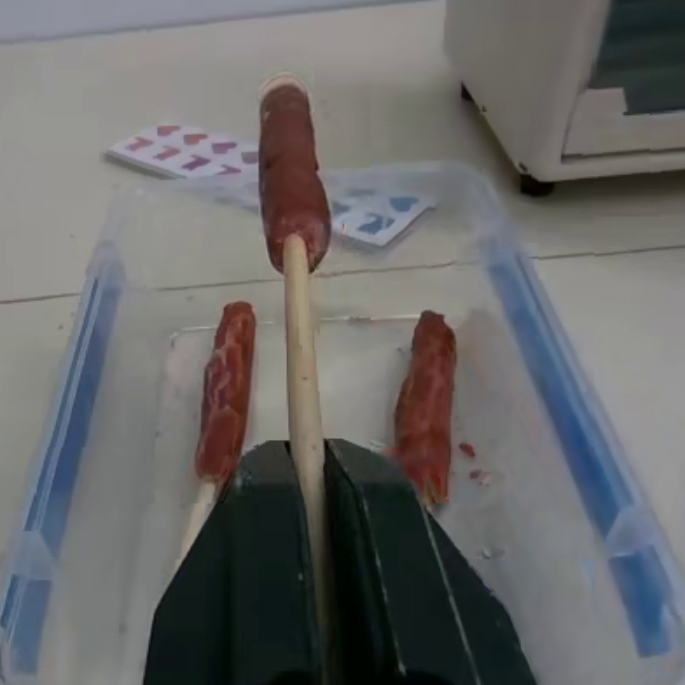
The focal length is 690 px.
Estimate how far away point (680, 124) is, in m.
0.286
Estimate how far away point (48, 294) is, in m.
0.321
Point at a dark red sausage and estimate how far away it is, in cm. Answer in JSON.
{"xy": [296, 201], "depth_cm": 14.4}
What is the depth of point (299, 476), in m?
0.088
